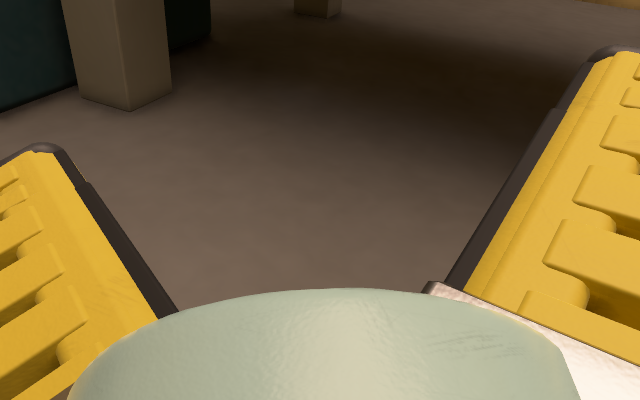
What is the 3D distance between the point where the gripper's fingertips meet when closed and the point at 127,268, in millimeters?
53

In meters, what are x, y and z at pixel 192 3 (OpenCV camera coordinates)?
(-0.308, -0.474, 1.193)

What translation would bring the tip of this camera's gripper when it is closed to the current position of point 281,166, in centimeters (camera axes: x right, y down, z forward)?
(-6.0, -4.0, 65.2)

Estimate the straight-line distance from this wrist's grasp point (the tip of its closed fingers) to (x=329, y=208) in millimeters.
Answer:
567

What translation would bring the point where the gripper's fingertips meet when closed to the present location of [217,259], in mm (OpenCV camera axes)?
(-120, 81, 462)

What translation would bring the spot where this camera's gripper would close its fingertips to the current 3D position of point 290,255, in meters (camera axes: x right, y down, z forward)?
(-0.035, 0.079, 0.478)

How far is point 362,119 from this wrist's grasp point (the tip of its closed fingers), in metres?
0.84

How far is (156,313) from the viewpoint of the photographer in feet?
0.24

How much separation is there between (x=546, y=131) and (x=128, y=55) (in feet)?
2.85

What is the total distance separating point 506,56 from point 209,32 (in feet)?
2.64

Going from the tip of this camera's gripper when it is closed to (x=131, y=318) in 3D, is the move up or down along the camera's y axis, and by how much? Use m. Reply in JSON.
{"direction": "down", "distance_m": 0.029}

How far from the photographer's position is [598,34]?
5.416 ft

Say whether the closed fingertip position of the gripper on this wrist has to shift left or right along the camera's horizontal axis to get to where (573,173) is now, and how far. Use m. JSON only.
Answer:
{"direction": "right", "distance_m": 0.039}

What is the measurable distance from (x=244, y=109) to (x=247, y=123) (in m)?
0.06

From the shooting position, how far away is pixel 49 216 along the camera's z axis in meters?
0.09

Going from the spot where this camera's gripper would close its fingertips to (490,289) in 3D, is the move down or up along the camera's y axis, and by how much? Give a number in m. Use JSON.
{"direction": "down", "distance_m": 0.023}

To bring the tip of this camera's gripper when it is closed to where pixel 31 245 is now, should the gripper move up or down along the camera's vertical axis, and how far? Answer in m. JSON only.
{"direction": "down", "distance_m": 0.020}

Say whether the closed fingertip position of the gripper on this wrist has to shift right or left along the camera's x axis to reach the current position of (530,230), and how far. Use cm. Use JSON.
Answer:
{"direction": "right", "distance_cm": 3.0}

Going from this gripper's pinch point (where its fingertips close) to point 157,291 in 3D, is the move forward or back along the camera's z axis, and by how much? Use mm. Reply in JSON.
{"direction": "back", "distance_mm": 41}

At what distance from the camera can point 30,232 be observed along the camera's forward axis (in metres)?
0.09
